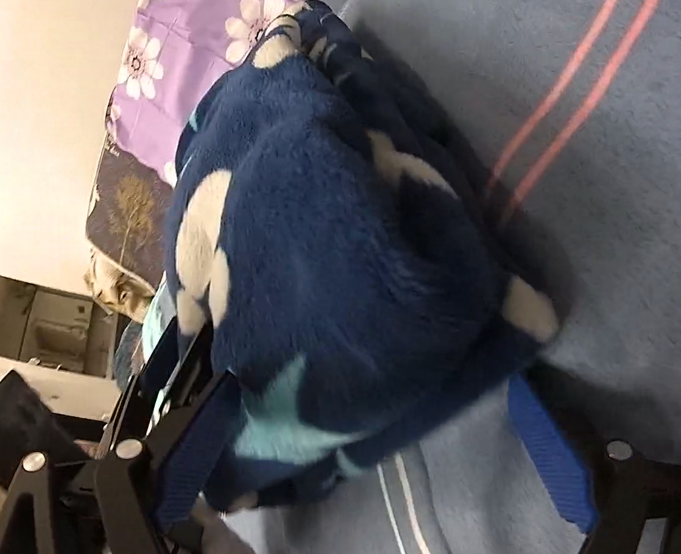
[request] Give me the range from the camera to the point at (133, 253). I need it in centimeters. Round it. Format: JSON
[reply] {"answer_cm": 137}
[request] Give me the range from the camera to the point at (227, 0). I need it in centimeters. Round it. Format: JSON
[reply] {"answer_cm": 79}
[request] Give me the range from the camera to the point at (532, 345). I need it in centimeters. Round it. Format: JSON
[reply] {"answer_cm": 10}
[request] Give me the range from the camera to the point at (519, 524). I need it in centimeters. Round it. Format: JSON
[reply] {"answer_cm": 10}
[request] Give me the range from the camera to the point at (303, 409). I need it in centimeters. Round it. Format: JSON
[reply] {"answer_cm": 11}
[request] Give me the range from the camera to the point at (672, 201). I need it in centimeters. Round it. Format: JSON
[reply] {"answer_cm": 7}
